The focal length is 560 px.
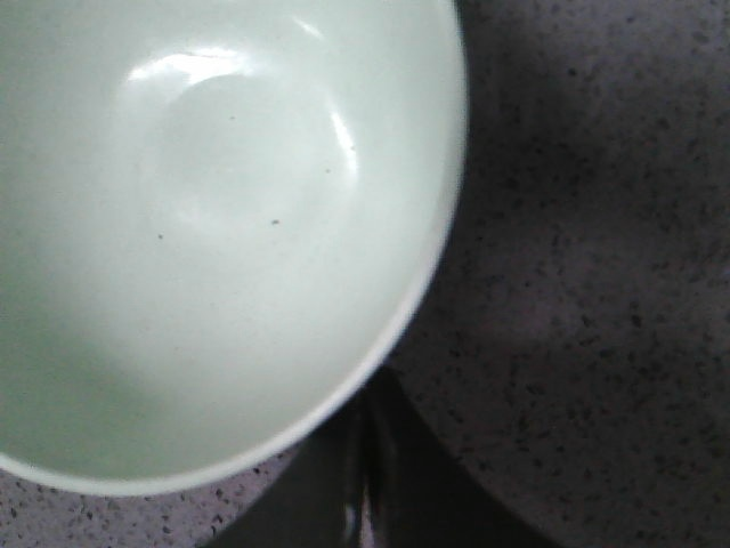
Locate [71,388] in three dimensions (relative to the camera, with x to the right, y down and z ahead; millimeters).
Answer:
(-63, 28, 124)

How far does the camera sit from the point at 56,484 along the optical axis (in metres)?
0.101

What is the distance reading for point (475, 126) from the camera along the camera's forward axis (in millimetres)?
145

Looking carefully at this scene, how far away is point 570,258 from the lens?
13.9 centimetres

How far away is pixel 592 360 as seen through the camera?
13.8cm

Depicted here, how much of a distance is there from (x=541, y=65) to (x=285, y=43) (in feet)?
0.215

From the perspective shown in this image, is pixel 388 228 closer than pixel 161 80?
Yes

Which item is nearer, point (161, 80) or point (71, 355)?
point (71, 355)

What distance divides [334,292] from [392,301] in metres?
0.037

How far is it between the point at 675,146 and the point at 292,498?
12.0 centimetres

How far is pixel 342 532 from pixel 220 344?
84 millimetres

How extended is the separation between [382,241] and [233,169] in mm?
52

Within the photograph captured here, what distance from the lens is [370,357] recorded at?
92 millimetres

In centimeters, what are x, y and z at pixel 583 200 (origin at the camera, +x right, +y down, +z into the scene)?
(5.5, -1.5, 13.9)

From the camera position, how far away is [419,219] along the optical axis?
109 mm

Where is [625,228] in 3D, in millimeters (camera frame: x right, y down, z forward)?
(64, -8, 137)

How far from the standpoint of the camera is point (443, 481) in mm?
74

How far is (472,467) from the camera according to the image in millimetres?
144

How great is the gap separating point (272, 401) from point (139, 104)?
0.301 feet

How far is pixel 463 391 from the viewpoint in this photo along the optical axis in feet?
0.473
